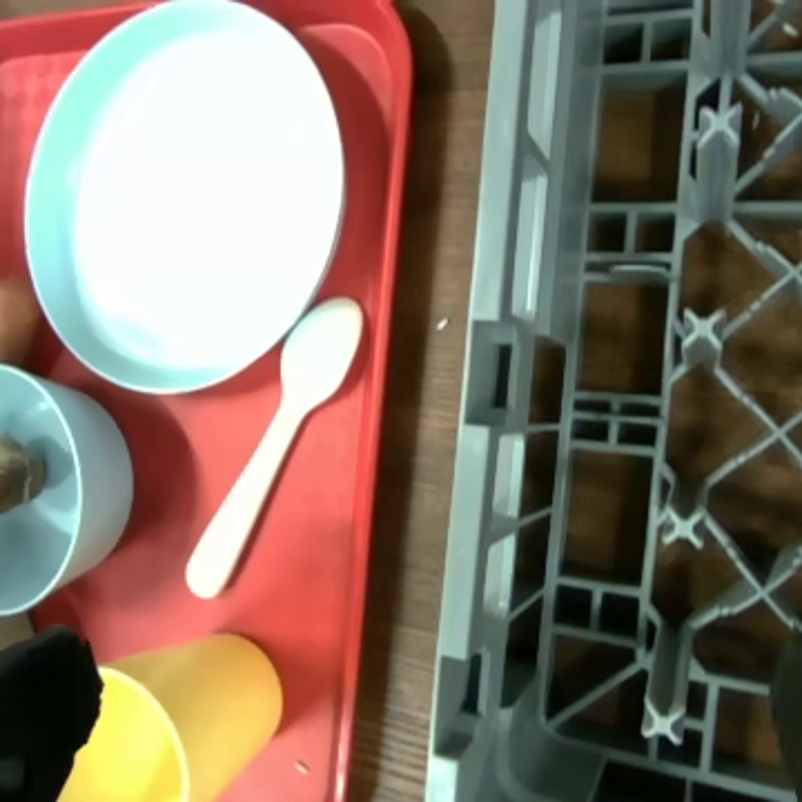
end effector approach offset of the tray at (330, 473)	8.3 inches
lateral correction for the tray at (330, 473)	Left
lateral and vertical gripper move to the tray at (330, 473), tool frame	Left: 1.8 inches, down: 3.7 inches
